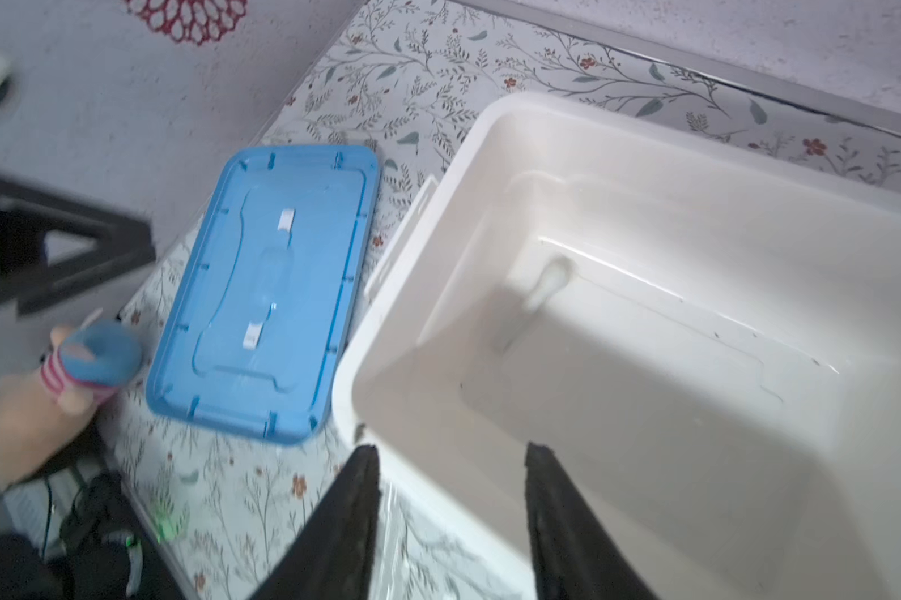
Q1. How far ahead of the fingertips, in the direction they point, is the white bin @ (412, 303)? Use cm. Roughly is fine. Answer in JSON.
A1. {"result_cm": 15}

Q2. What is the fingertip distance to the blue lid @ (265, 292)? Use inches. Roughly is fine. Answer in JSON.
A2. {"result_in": 17}

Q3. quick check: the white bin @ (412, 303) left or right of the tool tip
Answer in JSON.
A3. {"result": "left"}

